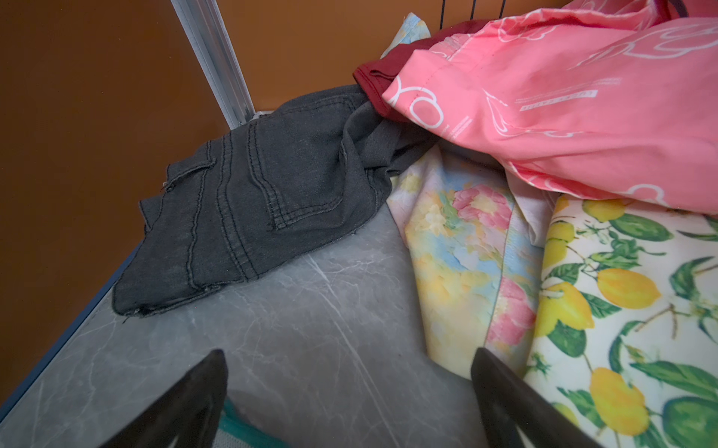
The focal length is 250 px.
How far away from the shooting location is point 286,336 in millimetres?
176

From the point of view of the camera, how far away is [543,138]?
141 mm

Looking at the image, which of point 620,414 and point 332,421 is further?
point 332,421

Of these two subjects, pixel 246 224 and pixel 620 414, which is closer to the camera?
pixel 620 414

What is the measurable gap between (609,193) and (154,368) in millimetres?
312

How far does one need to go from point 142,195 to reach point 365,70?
0.302m

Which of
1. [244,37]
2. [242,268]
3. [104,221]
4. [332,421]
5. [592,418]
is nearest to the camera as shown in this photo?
[592,418]

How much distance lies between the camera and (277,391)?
0.505 feet

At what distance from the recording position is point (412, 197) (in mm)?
229

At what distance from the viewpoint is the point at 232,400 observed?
0.154m

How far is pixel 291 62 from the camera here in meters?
0.409

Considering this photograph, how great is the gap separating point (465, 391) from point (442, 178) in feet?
0.485

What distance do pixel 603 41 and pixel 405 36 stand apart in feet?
0.611

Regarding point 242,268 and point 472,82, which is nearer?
point 472,82

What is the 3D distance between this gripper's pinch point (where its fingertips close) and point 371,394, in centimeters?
7.1

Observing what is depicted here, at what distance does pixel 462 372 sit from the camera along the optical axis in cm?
13.9

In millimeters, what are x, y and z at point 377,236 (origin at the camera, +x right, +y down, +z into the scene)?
(22, 13, 222)

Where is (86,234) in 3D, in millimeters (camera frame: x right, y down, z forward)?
(-273, 14, 257)

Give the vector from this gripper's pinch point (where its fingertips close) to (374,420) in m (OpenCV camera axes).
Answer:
(0.013, 0.053, 0.045)

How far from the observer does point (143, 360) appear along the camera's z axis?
17.6 cm

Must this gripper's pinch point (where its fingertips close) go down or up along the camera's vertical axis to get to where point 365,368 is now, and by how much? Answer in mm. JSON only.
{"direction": "down", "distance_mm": 36}

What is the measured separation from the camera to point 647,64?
144 mm

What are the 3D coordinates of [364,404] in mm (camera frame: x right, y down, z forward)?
(7, 99, 145)

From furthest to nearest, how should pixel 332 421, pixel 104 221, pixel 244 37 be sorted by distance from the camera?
1. pixel 244 37
2. pixel 104 221
3. pixel 332 421

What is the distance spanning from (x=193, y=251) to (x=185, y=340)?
0.197ft

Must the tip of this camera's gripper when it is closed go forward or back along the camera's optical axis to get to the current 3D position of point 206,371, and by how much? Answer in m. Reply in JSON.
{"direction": "back", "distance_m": 0.017}

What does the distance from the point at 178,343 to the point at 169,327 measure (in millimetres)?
17
